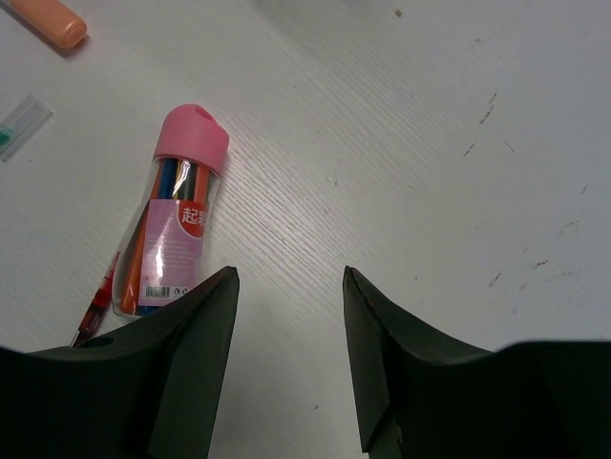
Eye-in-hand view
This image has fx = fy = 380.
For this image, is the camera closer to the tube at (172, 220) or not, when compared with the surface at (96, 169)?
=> Yes
